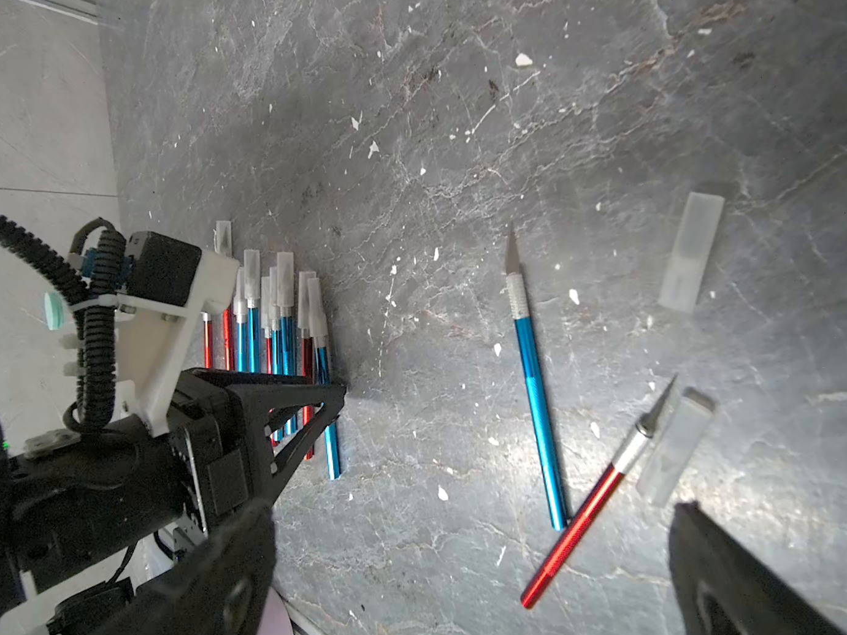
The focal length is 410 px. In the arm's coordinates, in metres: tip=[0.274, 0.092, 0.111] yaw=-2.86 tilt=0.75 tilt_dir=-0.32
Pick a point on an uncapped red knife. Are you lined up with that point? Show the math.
Uncapped red knife: at (579, 529)
Going straight down, the gripper lands at: (625, 399)
Gap right in the picture ~ -0.018 m
Gap up in the picture ~ -0.060 m
Picture right, in the arm's axes = (cos(yaw), sin(yaw)) = (cos(-2.86), sin(-2.86)) = (-0.961, -0.278)
Picture up, in the arm's axes = (-sin(yaw), cos(yaw)) = (0.278, -0.961)
Move = gap right * picture right + gap up * picture up = -0.018 * (-0.961, -0.278) + (-0.060) * (0.278, -0.961) = (0.001, 0.063) m
New position = tip + move = (0.274, 0.092) + (0.001, 0.063) = (0.275, 0.155) m
Distance to move = sqrt(0.001**2 + 0.063**2) = 0.063 m
Lined up (within 0.02 m)? 0.063 >= 0.02, so no
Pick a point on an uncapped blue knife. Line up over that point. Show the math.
Uncapped blue knife: at (537, 401)
Going straight down, the gripper lands at: (625, 399)
Gap right in the picture ~ -0.040 m
Gap up in the picture ~ -0.007 m
Picture right, in the arm's axes = (cos(yaw), sin(yaw)) = (cos(-2.86), sin(-2.86)) = (-0.961, -0.278)
Picture up, in the arm's axes = (-sin(yaw), cos(yaw)) = (0.278, -0.961)
Move = gap right * picture right + gap up * picture up = -0.040 * (-0.961, -0.278) + (-0.007) * (0.278, -0.961) = (0.036, 0.018) m
New position = tip + move = (0.274, 0.092) + (0.036, 0.018) = (0.310, 0.110) m
Distance to move = sqrt(0.036**2 + 0.018**2) = 0.040 m
Already lined up (within 0.02 m)? 0.040 >= 0.02, so no
